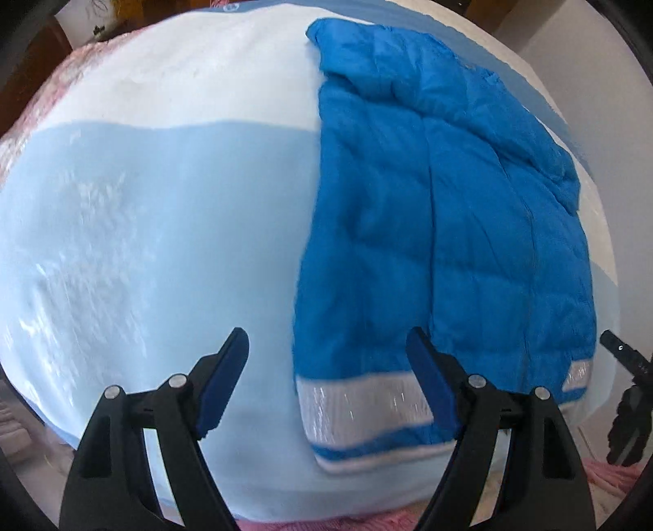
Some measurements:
The bright blue puffer jacket at (445, 229) lies at roughly 18 cm from the camera.
Of the two, the point at (413, 397) and the point at (294, 88), the farther is the point at (294, 88).
In camera coordinates, the point at (292, 402) has a depth of 15 cm.
The camera is separated from the point at (538, 230) by 20 cm.
The range from the camera to the point at (372, 261) is 17 cm.
The distance between the lens and the point at (533, 346) is 18 cm.
